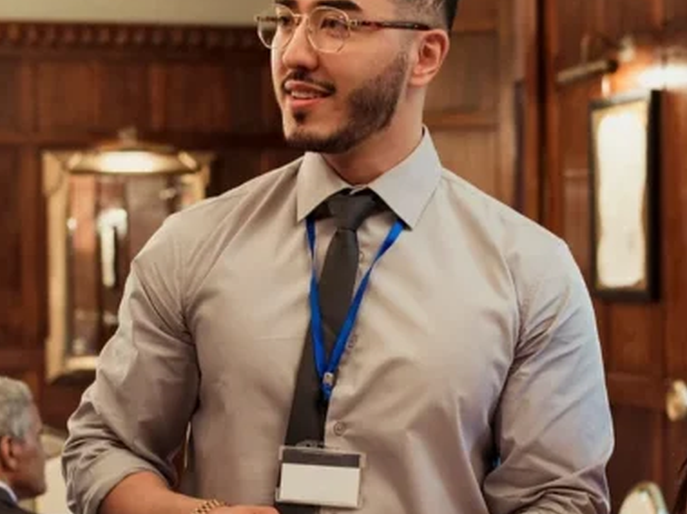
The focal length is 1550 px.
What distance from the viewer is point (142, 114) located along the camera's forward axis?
9.24 m

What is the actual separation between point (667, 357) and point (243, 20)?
182 inches

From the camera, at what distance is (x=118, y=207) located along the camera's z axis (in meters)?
9.09

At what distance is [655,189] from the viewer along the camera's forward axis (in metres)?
5.48

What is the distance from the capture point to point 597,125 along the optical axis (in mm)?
5881

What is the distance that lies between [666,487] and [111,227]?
174 inches

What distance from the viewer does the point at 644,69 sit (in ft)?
18.2

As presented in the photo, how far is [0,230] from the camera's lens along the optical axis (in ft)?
29.8

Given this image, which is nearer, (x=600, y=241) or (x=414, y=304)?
(x=414, y=304)

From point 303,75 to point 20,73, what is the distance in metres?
7.36

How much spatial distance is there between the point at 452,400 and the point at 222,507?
1.07 feet

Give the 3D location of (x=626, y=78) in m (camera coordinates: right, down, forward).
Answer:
(1.03, -0.65, 5.69)

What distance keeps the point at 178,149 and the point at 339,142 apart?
7.31 metres

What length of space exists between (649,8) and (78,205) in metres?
4.44

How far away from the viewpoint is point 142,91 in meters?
9.22

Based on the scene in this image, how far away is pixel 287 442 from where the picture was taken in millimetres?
1961

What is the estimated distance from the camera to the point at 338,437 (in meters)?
1.95

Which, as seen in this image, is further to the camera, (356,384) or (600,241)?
(600,241)

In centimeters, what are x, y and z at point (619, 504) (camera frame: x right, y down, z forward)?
(105, 94, 593)

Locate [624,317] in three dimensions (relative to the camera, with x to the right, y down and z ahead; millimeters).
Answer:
(1043, 226, 5785)
